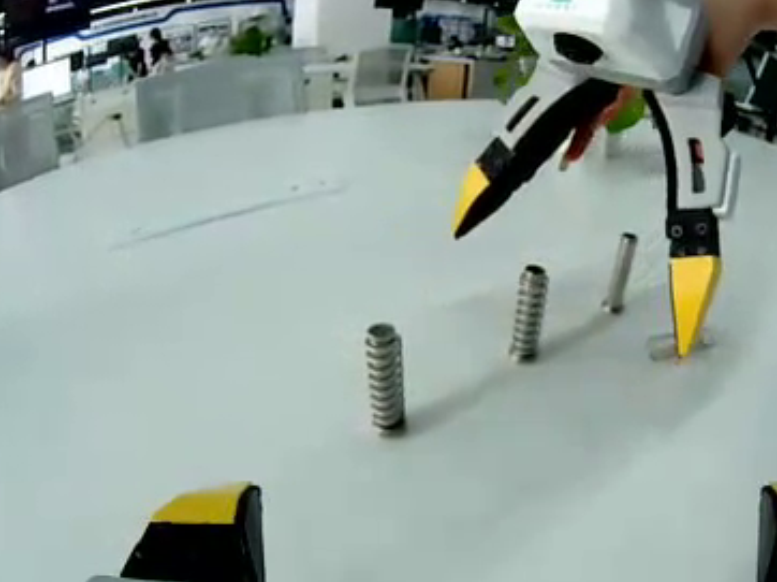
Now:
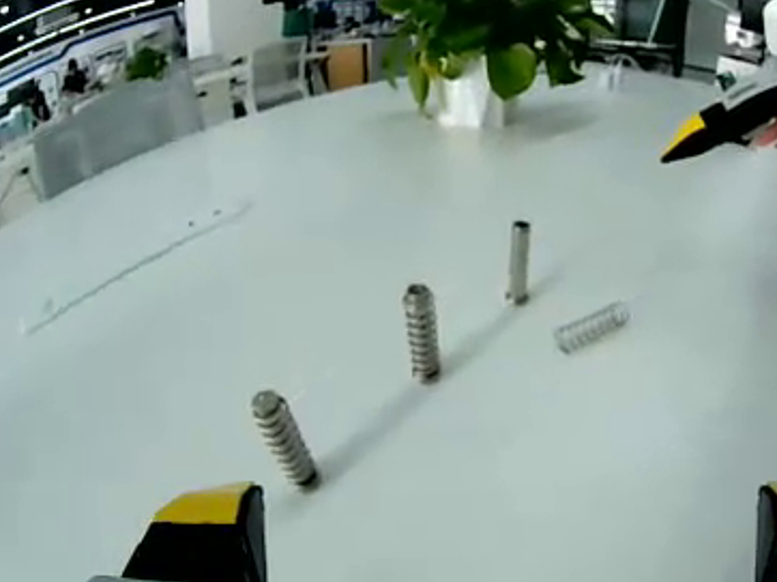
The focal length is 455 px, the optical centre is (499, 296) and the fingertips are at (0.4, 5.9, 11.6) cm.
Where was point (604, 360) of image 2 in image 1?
[687, 375]
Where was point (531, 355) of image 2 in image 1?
[620, 358]
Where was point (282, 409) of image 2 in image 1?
[395, 344]
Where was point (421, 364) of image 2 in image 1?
[522, 343]
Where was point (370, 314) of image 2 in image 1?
[457, 299]
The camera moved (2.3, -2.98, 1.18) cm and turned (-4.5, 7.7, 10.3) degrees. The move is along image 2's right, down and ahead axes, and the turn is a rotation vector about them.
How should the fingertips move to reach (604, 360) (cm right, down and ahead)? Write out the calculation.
Same point in image 1: (687, 375)
Lens distortion: small
Corrected for the turn = (687, 375) rotated by (4.5, -7.7, -10.3) degrees = (625, 308)
Parallax in y = 308 - 360 = -52 px
Pixels from centre = 308 - 296 = 12 px
Depth = (focal length * move down - pixels from centre * move ahead) / parallax = (455 * (-2.98) - 12 * 1.18) / (-52) = (-1355.9 - 14.16) / (-52) = -1370.06 / (-52) = 26.3 cm
Right of the camera: about 6.2 cm
Down from the camera: about 3.8 cm
From the fingertips = (right, down, depth) - fingertips = (6.2, 3.8, 26.3) - (0.4, 5.9, 11.6) = (5.8, -2.1, 14.7) cm
Between the fingers? no
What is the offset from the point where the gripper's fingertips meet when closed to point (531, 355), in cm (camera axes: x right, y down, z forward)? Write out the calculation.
Same point in image 1: (620, 358)
Lens distortion: small
Corrected for the turn = (620, 358) rotated by (4.5, -7.7, -10.3) degrees = (562, 304)
Parallax in y = 304 - 355 = -51 px
Pixels from centre = 304 - 296 = 8 px
Depth = (focal length * move down - pixels from centre * move ahead) / parallax = (455 * (-2.98) - 8 * 1.18) / (-51) = (-1355.9 - 9.44) / (-51) = -1365.34 / (-51) = 26.8 cm
Right of the camera = (x - centre x) * depth / focal length = (531 - 499) * 26.8 / 455 = 1.9 cm
Down from the camera = (y - centre y) * depth / focal length = (355 - 296) * 26.8 / 455 = 3.5 cm
From the fingertips = (right, down, depth) - fingertips = (1.9, 3.5, 26.8) - (0.4, 5.9, 11.6) = (1.5, -2.4, 15.2) cm
Between the fingers? no
